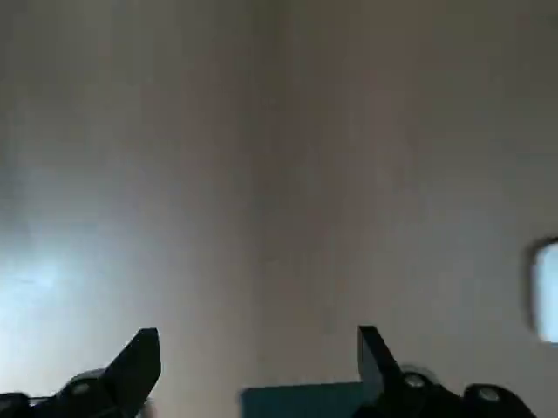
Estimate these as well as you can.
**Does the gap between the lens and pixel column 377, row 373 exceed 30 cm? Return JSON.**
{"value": false}

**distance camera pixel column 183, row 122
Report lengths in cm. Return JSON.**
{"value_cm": 34}

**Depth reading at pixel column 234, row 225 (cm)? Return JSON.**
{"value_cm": 35}

